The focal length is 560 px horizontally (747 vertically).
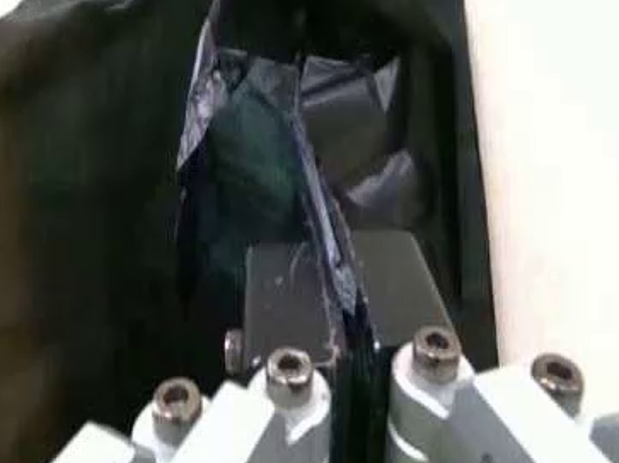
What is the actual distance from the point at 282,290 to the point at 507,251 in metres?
0.237

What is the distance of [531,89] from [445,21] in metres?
0.054

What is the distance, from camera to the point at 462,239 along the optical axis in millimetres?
301

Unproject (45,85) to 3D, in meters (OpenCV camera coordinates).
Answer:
(-0.103, -0.043, 0.205)

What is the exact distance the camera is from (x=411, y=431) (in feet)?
0.298

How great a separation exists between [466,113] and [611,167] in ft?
0.257

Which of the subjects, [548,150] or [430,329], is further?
[548,150]

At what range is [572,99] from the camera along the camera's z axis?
299 mm

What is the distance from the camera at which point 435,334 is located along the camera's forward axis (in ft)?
0.315

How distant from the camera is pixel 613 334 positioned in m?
0.315

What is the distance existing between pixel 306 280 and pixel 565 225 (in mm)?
240

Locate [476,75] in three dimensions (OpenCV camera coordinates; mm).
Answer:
(89, -63, 306)

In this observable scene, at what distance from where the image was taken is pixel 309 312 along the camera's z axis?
0.105 meters

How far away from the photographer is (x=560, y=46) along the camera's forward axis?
0.969 feet

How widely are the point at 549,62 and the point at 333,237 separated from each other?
0.226 meters

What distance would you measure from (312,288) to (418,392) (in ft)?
0.094

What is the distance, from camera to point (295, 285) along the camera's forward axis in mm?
111

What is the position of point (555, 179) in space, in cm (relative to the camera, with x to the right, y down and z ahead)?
(13.0, -2.1, 30.7)

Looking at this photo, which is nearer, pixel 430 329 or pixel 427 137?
pixel 430 329

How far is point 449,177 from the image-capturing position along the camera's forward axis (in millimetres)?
295
